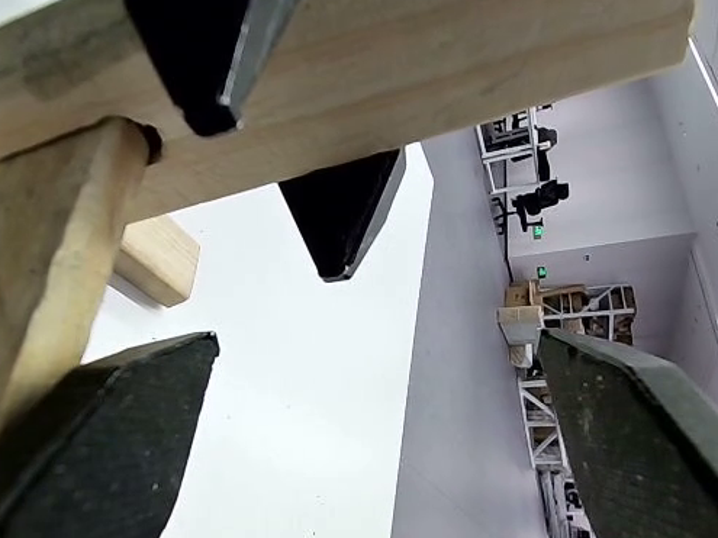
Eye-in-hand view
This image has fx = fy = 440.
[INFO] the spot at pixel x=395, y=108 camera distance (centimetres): 8
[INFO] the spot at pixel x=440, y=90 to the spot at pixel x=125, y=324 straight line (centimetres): 19
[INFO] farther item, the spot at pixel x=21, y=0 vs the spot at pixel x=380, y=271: spot at pixel x=380, y=271
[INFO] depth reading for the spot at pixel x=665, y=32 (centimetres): 7
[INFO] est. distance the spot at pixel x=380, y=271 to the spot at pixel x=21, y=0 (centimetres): 36
